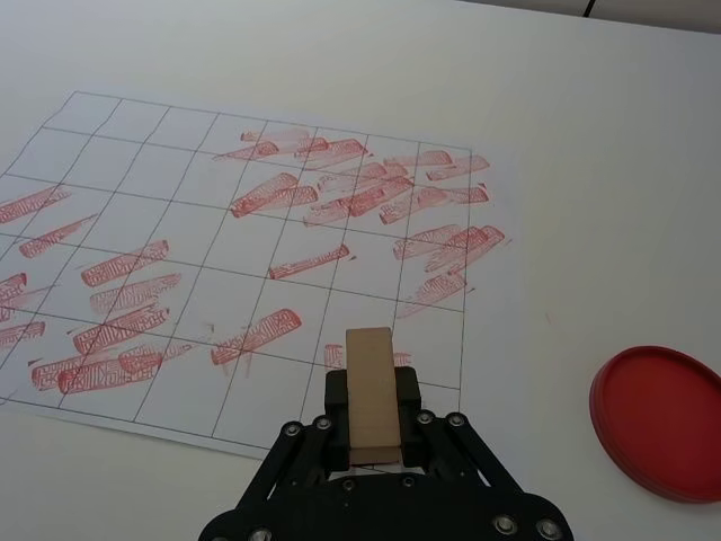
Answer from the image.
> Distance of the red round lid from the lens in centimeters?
19.4 centimeters
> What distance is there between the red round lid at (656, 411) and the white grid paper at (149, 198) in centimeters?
27.5 centimeters
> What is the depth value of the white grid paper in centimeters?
24.8 centimeters
